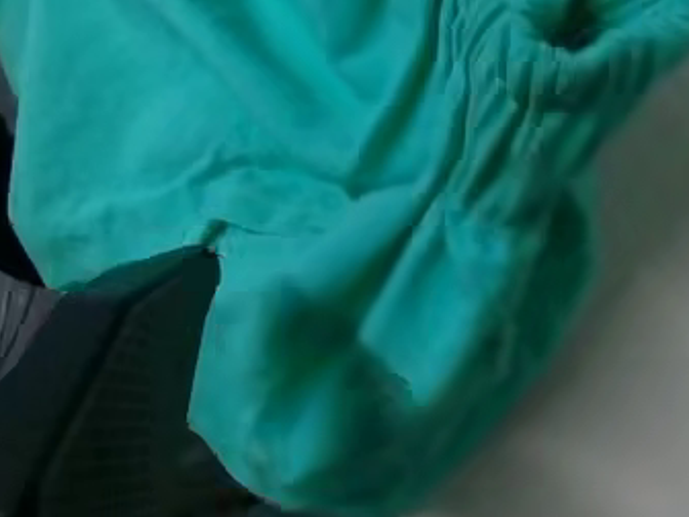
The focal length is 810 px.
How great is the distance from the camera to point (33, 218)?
0.584ft

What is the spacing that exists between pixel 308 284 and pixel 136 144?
0.060 metres

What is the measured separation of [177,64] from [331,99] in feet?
0.119

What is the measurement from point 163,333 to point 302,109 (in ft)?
0.198

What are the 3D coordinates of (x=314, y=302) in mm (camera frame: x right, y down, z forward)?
(-4, 6, 114)

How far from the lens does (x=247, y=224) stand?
0.456 ft

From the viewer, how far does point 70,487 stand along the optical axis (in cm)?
6.6

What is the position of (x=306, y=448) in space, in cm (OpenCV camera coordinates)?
(-0.5, 2.7, 11.7)

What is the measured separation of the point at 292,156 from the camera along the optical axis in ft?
0.434

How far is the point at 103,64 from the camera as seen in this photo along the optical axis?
162 mm

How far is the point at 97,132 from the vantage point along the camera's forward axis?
16.2 centimetres

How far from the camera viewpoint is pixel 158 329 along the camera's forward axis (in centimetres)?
8.5

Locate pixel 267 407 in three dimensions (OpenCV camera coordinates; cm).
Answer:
(-1.1, 2.1, 12.0)

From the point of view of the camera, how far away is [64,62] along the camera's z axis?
16.8 centimetres

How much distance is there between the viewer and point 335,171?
12.5cm

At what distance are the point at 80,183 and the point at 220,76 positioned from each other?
3.9cm
